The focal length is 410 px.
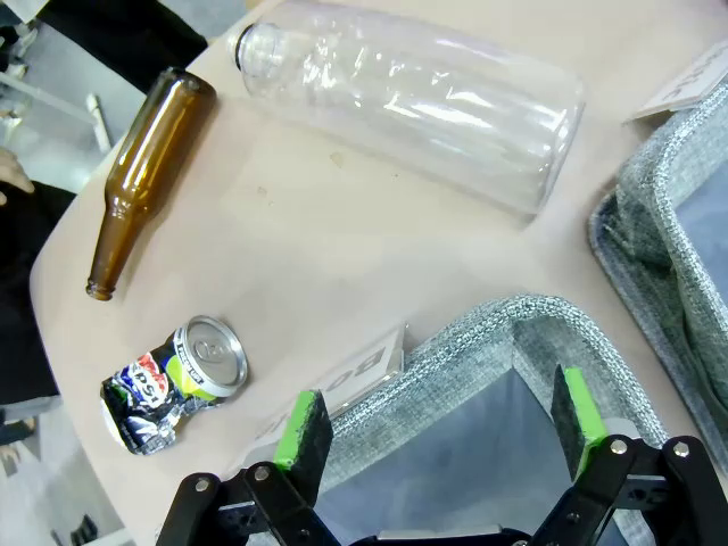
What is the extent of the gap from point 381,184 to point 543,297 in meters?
0.14

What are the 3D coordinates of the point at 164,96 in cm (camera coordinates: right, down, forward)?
(-15.1, -13.8, 26.5)

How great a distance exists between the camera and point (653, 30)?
0.698ft

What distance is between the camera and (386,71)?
0.20 metres

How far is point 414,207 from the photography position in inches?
10.01

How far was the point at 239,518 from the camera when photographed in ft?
0.30

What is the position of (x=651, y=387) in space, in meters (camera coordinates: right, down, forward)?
(0.174, 0.065, 0.201)

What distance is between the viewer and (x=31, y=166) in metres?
1.95

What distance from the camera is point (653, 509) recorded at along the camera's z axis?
0.261 ft

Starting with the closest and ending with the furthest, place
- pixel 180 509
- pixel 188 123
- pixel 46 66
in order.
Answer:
pixel 180 509
pixel 188 123
pixel 46 66

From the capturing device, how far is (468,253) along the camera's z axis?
24.3 cm

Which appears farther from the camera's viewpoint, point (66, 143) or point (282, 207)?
point (66, 143)

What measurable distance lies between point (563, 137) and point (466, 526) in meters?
0.23

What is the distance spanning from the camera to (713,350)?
0.417 ft

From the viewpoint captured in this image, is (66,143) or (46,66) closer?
(66,143)

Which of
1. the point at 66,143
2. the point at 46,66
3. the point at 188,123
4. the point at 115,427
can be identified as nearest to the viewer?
the point at 115,427

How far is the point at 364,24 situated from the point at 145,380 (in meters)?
0.27

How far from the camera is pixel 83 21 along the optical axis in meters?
0.79

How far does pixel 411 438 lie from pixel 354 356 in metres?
0.06

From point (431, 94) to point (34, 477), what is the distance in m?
2.91

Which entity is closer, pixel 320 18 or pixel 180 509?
pixel 180 509

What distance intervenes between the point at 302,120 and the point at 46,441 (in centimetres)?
251.2

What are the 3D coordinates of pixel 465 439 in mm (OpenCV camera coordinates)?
(60, 95, 226)
